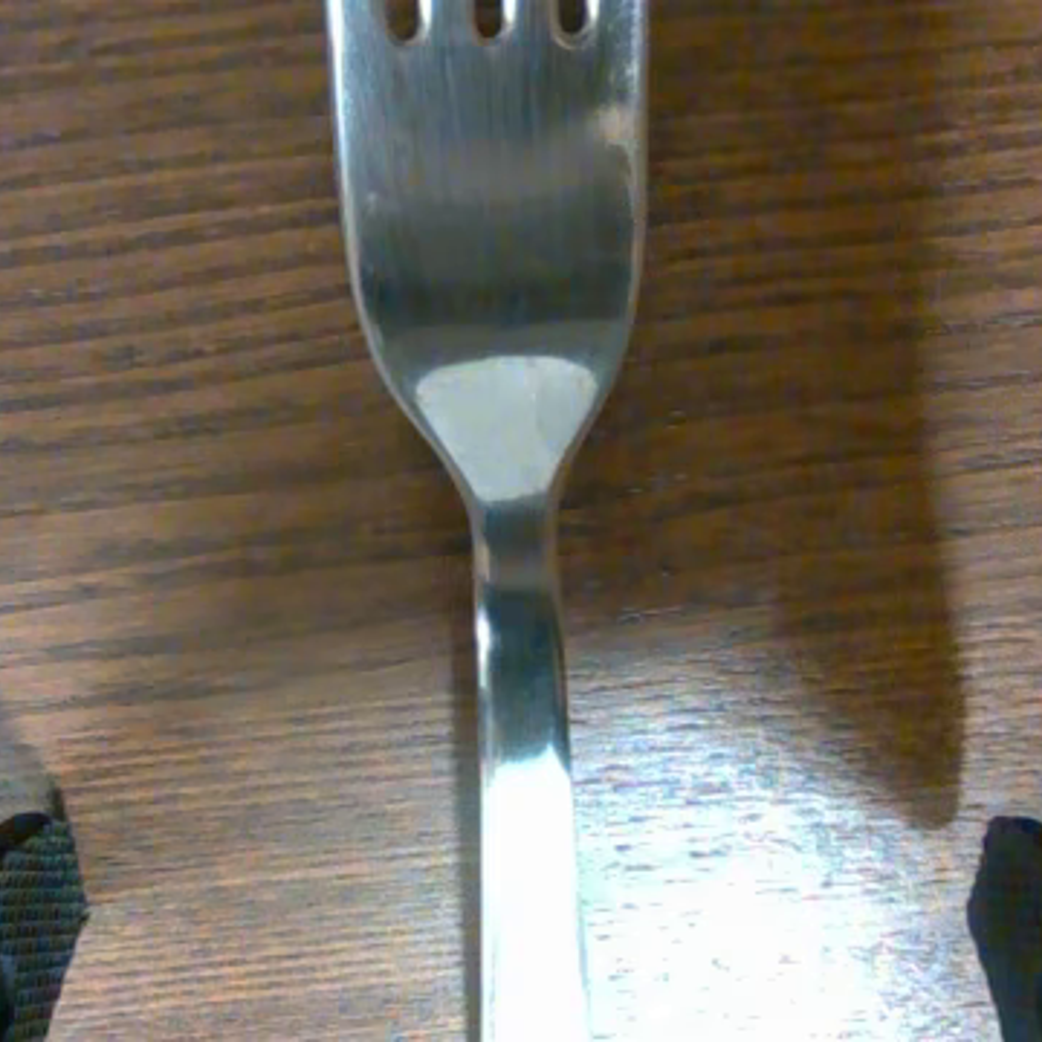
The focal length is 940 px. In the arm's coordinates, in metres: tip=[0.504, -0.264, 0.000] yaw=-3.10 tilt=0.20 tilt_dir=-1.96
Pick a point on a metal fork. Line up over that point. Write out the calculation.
Metal fork: at (487, 125)
Spot straight below the gripper: (511, 842)
Gap right in the image ≈ -0.002 m
Gap up in the image ≈ 0.069 m
Image right, in the arm's axes = (cos(yaw), sin(yaw)) = (cos(-3.10), sin(-3.10)) = (-0.999, -0.042)
Image up, in the arm's axes = (-sin(yaw), cos(yaw)) = (0.042, -0.999)
Move = gap right × image right + gap up × image up = -0.002 × (-0.999, -0.042) + 0.069 × (0.042, -0.999) = (0.005, -0.069) m
Target = tip + move = (0.504, -0.264) + (0.005, -0.069) = (0.509, -0.333) m
Length of the move = √(0.005² + (-0.069)²) = 0.069 m
Lined up already (within 0.02 m)? 0.069 ≥ 0.02, so no
